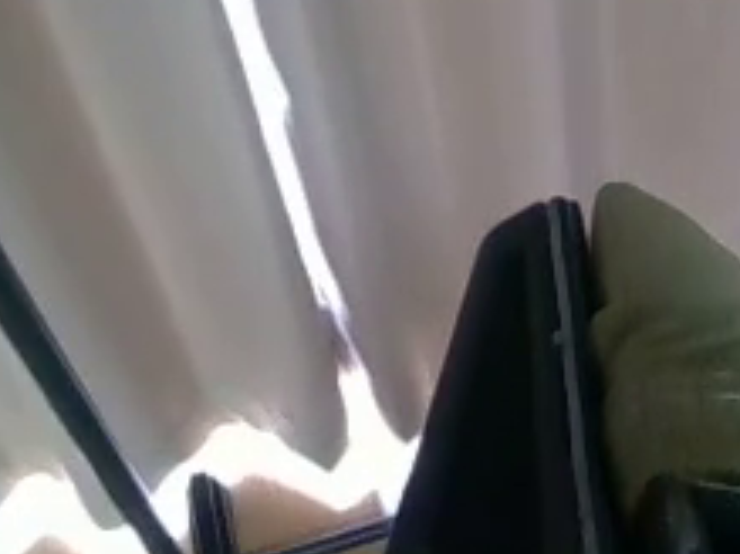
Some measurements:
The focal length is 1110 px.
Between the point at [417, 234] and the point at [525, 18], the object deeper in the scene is the point at [417, 234].
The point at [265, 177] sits 0.781 meters from the camera.
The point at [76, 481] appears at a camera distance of 1.040 meters.
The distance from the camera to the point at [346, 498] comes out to 1.056 meters.
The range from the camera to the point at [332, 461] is 1.054 meters.
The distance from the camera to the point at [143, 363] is 0.956 meters.
